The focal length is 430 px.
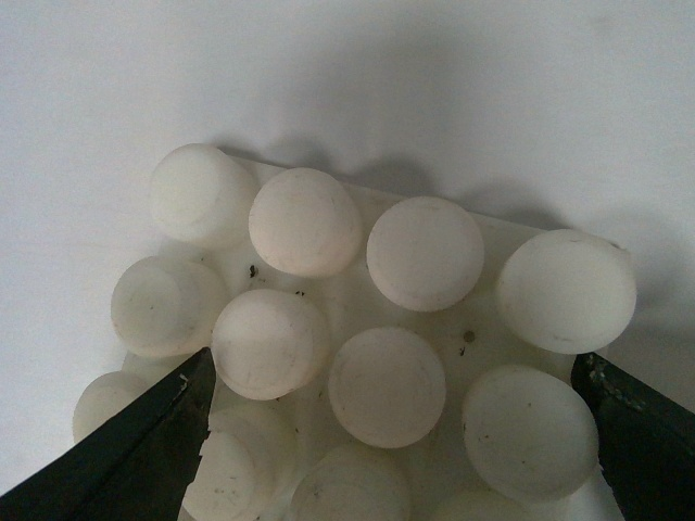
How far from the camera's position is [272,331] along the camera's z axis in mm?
96

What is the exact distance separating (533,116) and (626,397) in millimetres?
75

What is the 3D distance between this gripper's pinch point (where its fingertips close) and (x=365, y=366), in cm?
1.1

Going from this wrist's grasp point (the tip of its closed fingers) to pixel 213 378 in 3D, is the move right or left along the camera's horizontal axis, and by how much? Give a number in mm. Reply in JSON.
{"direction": "left", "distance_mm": 39}

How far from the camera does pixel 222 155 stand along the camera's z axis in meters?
0.11

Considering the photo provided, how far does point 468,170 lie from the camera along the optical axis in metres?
0.12

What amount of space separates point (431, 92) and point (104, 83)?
11.5 cm

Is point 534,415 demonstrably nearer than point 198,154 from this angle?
Yes

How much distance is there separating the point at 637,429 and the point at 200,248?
0.352 ft

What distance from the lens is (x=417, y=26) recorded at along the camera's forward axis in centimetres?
12.7

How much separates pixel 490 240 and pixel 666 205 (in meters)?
0.05

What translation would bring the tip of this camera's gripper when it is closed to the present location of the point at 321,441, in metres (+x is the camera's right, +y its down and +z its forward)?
(-0.014, 0.021, 0.007)

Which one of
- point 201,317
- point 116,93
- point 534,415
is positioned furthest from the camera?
point 116,93

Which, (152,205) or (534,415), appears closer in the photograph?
(534,415)

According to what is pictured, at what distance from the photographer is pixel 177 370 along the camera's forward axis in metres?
0.09

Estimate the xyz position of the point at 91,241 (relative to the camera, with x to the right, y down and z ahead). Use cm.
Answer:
(-8.8, -0.8, 14.7)

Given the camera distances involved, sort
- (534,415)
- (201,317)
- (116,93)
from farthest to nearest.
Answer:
(116,93) → (201,317) → (534,415)

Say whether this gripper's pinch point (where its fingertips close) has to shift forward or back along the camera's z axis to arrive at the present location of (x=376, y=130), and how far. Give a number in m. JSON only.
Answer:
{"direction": "forward", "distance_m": 0.027}

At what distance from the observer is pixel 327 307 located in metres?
0.11

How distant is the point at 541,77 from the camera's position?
11.7 centimetres

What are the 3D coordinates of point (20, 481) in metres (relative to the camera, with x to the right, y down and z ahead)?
(-0.112, 0.074, 0.147)

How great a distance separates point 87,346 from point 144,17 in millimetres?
116

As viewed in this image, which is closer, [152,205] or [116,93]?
[152,205]

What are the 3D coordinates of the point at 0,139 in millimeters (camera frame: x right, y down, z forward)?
(-131, -48, 161)

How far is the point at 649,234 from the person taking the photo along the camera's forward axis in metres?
0.11

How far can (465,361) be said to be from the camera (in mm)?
102

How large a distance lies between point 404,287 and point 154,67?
0.12m
